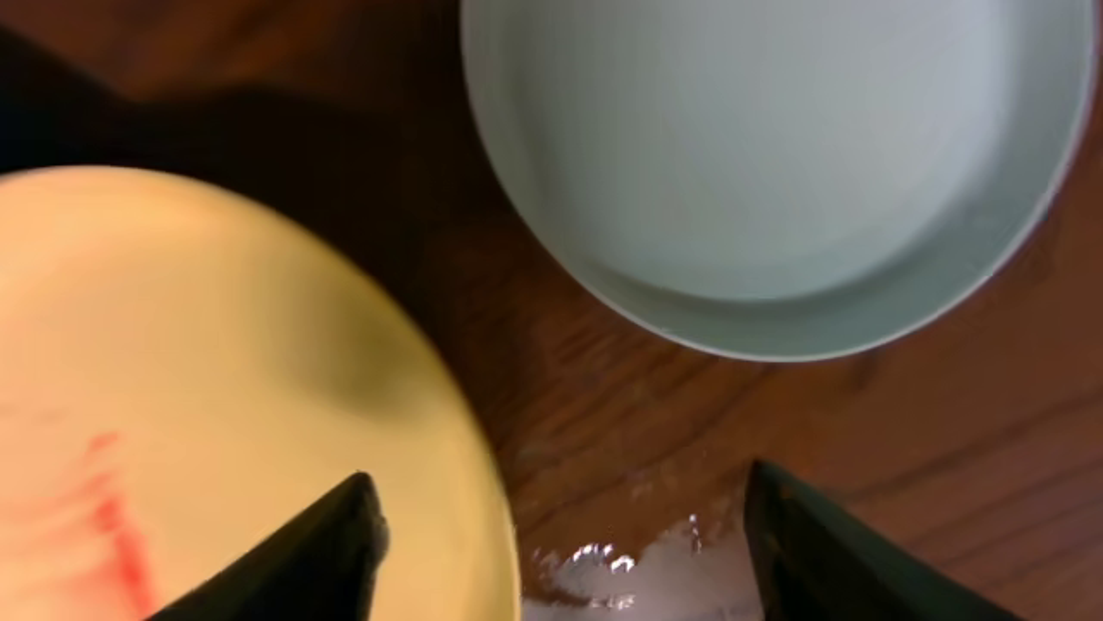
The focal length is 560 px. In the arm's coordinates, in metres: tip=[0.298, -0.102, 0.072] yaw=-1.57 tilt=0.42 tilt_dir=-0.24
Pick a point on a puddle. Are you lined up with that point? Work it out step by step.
Puddle: at (690, 570)
Going straight down, the gripper lands at: (520, 413)
Gap right in the image ≈ 0.056 m
Gap up in the image ≈ -0.055 m
Image right, in the arm's axes = (cos(yaw), sin(yaw)) = (cos(-1.57), sin(-1.57)) = (0.001, -1.000)
Image up, in the arm's axes = (-sin(yaw), cos(yaw)) = (1.000, 0.001)
Move = gap right × image right + gap up × image up = 0.056 × (0.001, -1.000) + (-0.055) × (1.000, 0.001) = (-0.055, -0.056) m
Target = tip + move = (0.298, -0.102) + (-0.055, -0.056) = (0.243, -0.158) m
Distance to move = √((-0.055)² + (-0.056)²) = 0.078 m
Lined up (within 0.02 m)? 0.078 ≥ 0.02, so no
